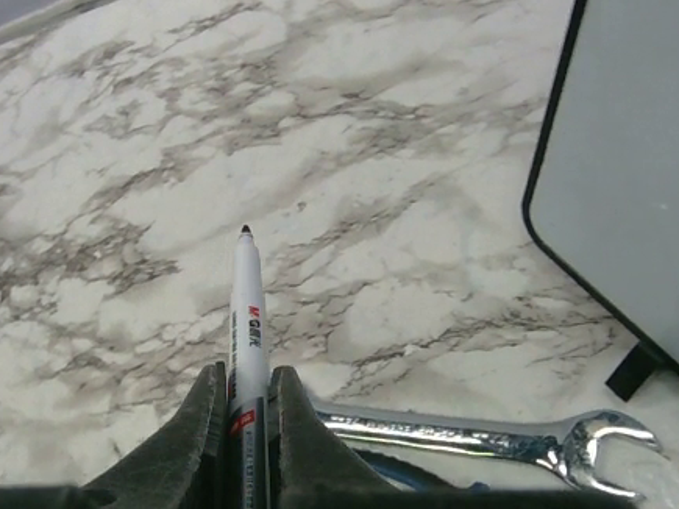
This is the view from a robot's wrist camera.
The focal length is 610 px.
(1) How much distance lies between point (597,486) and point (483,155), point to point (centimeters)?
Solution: Approximately 20.2 cm.
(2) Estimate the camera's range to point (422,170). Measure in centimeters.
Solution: I'd say 40.4 cm.
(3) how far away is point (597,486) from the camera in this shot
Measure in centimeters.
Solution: Estimated at 28.2 cm.
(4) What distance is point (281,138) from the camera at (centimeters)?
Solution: 46.5 cm or so.
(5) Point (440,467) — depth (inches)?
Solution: Estimated at 12.4 in.
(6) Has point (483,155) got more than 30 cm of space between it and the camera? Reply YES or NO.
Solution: YES.
